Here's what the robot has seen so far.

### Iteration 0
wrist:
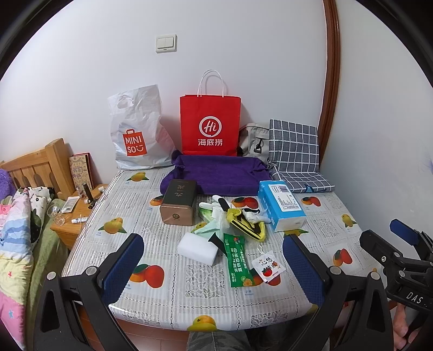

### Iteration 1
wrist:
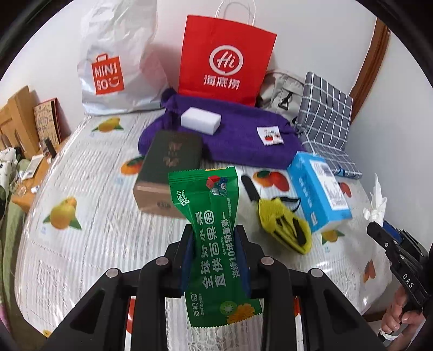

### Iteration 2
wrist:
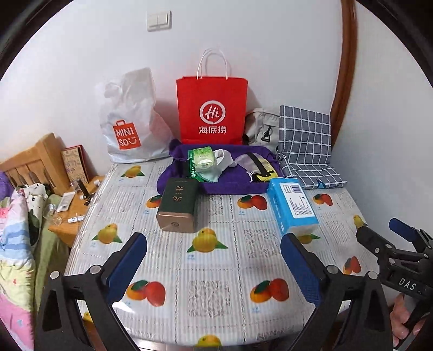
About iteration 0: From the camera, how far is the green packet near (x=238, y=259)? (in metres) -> 0.330 m
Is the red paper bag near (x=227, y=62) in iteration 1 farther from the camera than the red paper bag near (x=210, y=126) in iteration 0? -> no
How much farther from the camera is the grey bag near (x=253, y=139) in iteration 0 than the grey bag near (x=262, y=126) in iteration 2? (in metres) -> 0.093 m
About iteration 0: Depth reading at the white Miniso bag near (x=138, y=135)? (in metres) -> 0.511 m
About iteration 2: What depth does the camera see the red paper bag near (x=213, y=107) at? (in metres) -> 0.499 m
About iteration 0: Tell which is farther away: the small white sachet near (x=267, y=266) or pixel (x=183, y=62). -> pixel (x=183, y=62)
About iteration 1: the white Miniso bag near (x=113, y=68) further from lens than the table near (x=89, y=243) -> yes
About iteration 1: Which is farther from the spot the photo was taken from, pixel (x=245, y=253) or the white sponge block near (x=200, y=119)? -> the white sponge block near (x=200, y=119)
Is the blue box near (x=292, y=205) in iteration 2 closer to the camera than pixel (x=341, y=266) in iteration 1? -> no
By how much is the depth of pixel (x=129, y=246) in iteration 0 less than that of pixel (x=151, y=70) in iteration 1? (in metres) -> 0.208 m
